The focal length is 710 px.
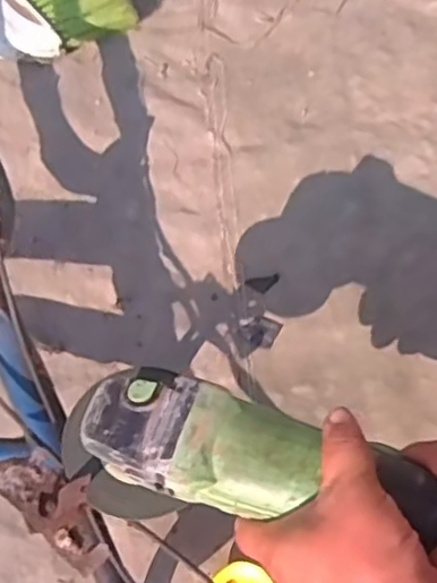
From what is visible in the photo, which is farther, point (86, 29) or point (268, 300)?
point (86, 29)

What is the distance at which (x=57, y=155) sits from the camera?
2.566 feet

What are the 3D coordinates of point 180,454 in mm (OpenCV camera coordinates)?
(-21, 92, 394)

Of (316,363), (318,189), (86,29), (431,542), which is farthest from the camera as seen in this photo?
(86,29)

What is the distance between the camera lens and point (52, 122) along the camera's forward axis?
802 millimetres

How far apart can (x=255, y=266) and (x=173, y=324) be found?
96 millimetres

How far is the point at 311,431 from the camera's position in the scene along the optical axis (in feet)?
1.322

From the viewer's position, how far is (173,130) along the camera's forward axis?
778 millimetres

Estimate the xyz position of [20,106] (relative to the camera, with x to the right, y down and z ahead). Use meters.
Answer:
(-0.211, -0.197, 0.812)

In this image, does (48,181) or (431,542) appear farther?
(48,181)

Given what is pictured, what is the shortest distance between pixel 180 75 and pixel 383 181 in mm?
266

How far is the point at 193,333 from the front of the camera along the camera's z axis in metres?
0.662

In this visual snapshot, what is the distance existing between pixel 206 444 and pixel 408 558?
0.126 meters

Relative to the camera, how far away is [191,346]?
656 mm

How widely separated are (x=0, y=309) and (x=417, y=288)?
360mm

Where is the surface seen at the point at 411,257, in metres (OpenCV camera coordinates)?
(0.183, -0.031, 0.661)

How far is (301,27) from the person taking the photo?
817 millimetres

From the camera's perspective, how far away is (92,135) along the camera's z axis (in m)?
0.788

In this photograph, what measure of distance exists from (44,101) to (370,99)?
35.3 cm

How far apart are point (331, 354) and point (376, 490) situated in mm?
274

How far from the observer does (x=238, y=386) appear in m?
0.633

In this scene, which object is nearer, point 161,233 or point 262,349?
point 262,349

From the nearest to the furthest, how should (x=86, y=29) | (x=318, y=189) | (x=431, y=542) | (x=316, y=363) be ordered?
(x=431, y=542)
(x=316, y=363)
(x=318, y=189)
(x=86, y=29)
